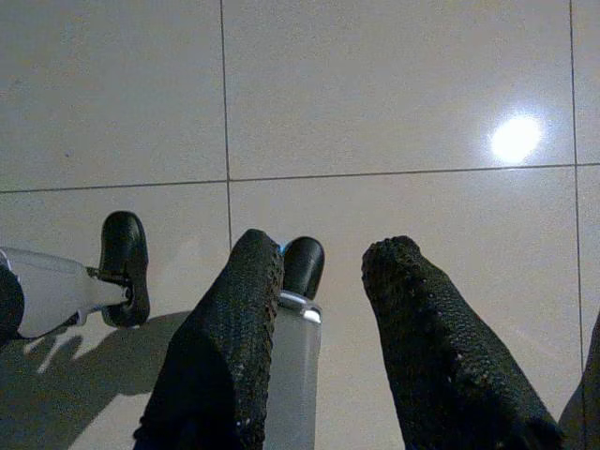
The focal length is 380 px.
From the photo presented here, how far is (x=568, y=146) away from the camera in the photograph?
2.057 feet

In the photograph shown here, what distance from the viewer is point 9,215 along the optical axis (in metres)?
0.633

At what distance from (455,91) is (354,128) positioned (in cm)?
17.9

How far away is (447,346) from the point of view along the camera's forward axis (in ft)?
0.204

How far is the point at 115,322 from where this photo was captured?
1.928ft

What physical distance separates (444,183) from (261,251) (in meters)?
0.597

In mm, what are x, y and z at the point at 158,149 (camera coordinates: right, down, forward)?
(-241, -119, 631)

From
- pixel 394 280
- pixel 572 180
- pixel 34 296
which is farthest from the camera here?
pixel 572 180

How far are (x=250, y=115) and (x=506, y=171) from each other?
44.0cm

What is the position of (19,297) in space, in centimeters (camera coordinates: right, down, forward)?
(-25.3, 6.9, 33.2)

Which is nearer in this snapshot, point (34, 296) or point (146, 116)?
point (34, 296)

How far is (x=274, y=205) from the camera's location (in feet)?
2.067

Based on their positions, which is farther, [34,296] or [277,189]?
[277,189]

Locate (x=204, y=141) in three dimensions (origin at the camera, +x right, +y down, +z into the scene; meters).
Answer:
(-0.163, -0.133, 0.631)

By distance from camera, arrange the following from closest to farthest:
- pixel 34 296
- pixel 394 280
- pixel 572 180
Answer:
1. pixel 394 280
2. pixel 34 296
3. pixel 572 180

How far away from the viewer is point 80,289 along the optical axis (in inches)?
16.83

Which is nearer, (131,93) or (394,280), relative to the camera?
(394,280)

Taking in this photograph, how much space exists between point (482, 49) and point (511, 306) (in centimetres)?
43.2

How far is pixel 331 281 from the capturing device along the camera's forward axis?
0.627m

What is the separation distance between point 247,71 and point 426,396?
2.096 feet

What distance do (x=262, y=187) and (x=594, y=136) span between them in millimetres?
561

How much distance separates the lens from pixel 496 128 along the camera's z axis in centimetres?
62.7

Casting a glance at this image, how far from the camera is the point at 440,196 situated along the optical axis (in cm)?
62.8
